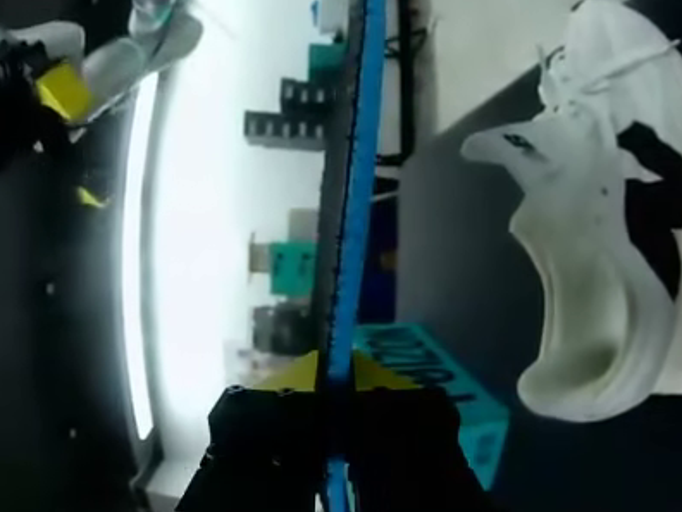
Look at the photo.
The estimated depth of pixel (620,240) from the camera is 0.141 m.
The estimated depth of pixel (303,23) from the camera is 2.929 m.
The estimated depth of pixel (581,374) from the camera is 0.171 m.
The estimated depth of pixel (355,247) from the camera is 0.085 m.
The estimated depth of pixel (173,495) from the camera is 2.701 m.
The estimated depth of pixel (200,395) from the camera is 3.266 m.
